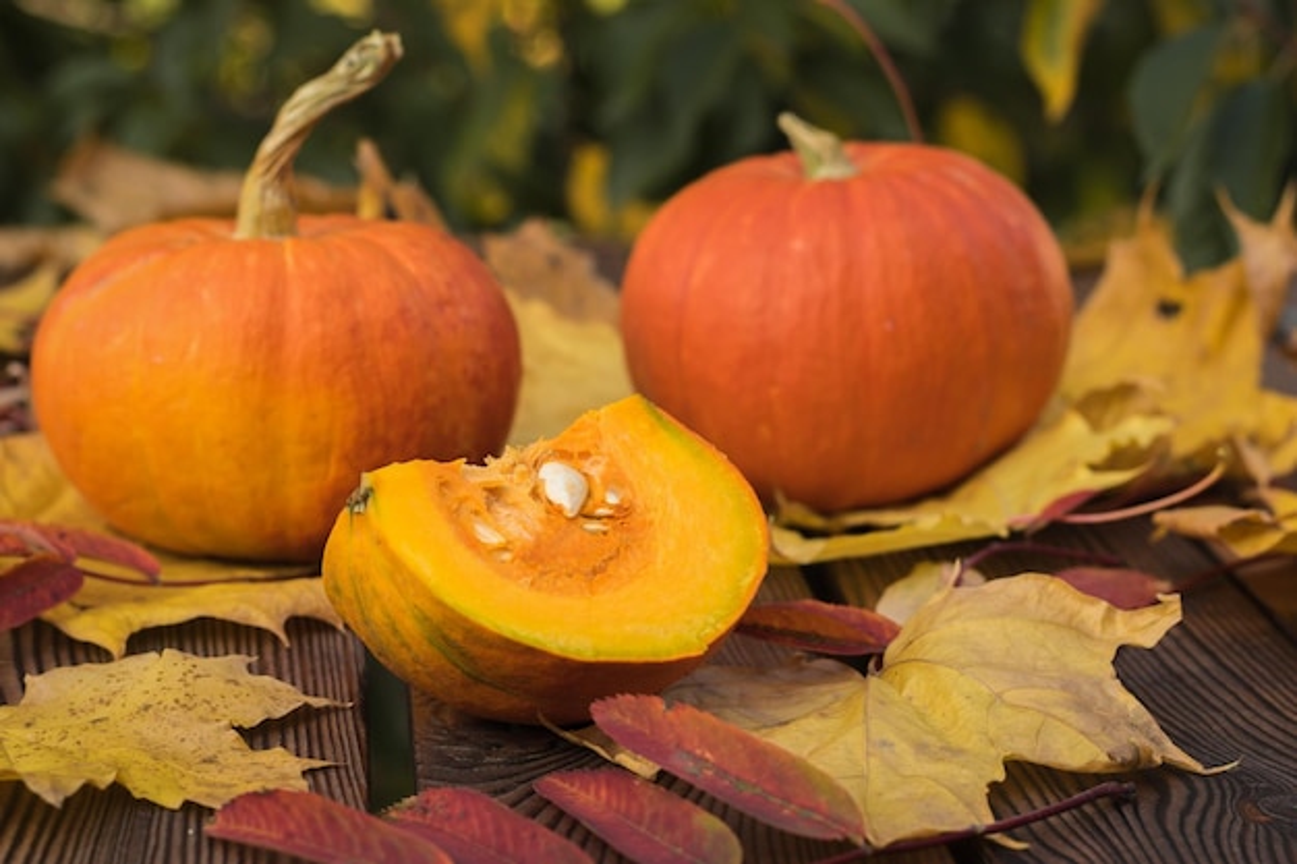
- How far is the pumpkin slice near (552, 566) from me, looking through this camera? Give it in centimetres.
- 84.8 centimetres, roughly.
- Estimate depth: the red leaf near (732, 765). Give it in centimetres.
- Its depth is about 78.4 centimetres.
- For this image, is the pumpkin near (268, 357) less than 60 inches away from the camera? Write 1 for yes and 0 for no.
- 1
